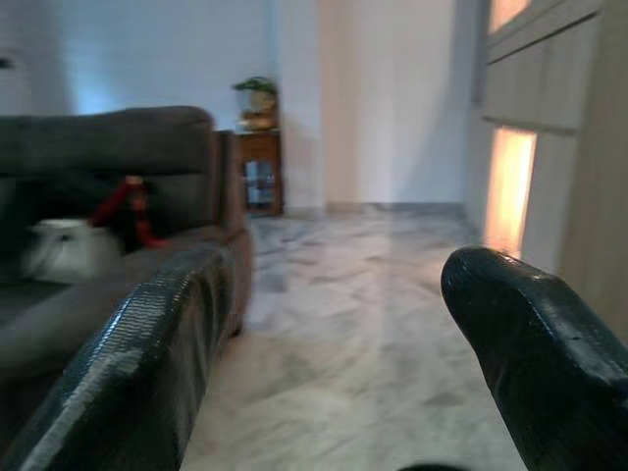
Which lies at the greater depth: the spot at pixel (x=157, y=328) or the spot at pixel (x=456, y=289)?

The spot at pixel (x=456, y=289).

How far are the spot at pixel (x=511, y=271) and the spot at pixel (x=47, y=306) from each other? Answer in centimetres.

111.8 cm.

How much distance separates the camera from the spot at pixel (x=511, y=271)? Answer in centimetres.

8.0 cm.

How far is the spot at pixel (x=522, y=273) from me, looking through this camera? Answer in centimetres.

7.8 cm.

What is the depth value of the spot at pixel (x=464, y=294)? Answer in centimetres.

9.2 cm.

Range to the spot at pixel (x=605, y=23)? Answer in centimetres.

100.2 cm.

